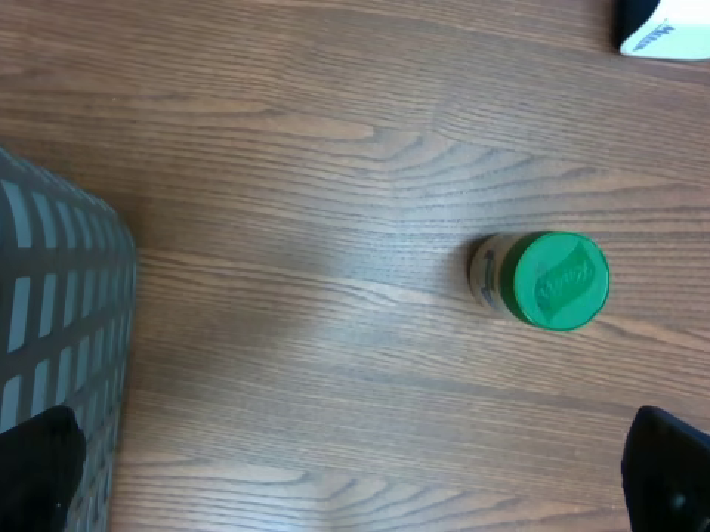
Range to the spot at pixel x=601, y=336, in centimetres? About 41.3 centimetres.
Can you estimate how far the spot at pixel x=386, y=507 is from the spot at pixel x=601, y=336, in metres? About 0.230 metres.
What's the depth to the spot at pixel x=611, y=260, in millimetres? About 410 millimetres.
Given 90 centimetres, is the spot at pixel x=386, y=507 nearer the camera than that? Yes.
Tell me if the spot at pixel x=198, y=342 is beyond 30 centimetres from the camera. Yes.
